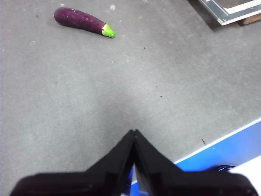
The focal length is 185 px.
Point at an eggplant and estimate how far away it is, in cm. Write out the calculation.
Pixel: (83, 20)
Opposite edges: (53, 13), (110, 27)
Size in pixels = sqrt((110 - 53)^2 + (27 - 13)^2) = 59 px
True size ≈ 15.3 cm
Depth = focal length * true size / size in pixels = 185 * 15.3 / 59 = 48.0 cm
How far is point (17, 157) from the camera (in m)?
0.34
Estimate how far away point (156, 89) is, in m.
0.39
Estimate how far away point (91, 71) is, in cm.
41.7
